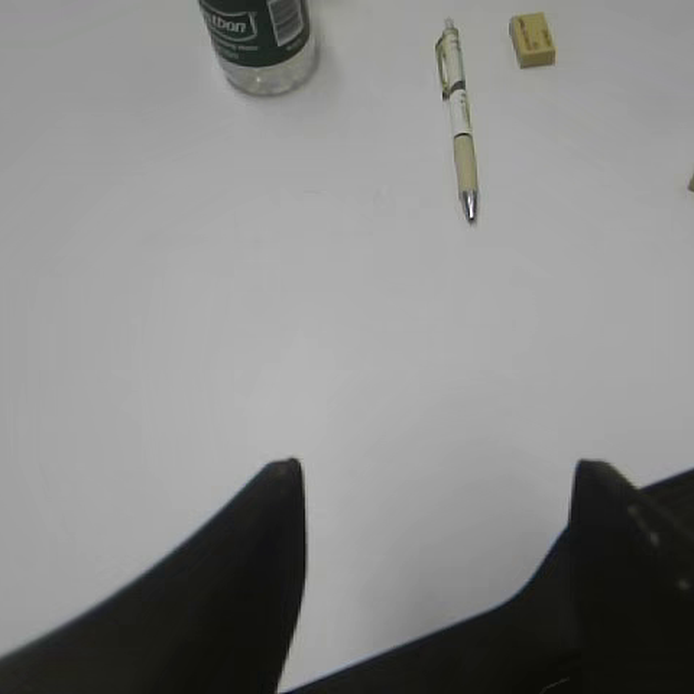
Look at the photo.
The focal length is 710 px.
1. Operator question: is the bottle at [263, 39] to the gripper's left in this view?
Yes.
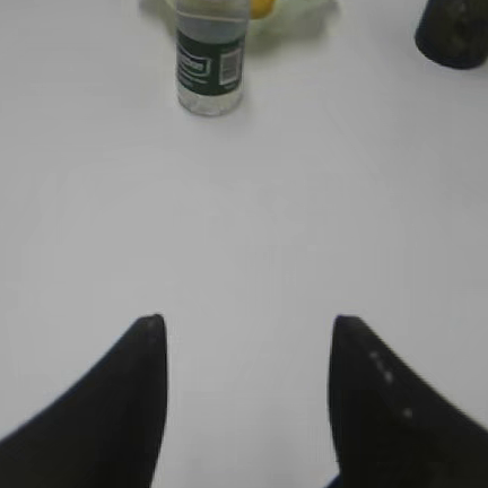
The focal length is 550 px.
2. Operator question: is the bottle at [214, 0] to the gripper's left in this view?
Yes.
